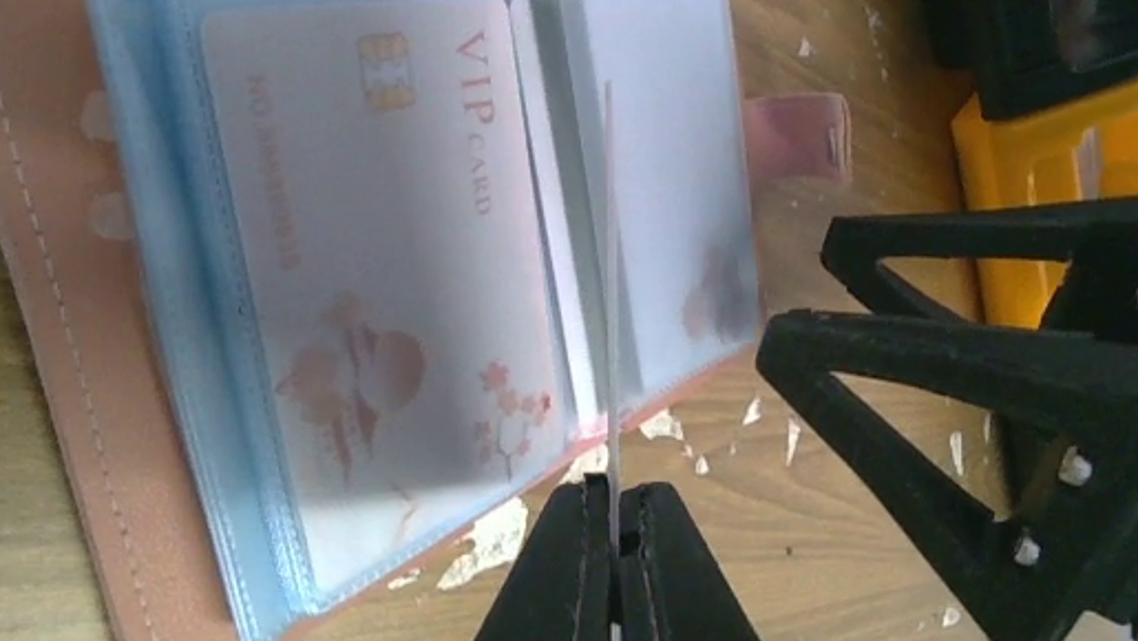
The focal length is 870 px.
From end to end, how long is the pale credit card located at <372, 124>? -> 0.087 metres
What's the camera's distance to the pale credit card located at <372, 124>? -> 0.130 metres
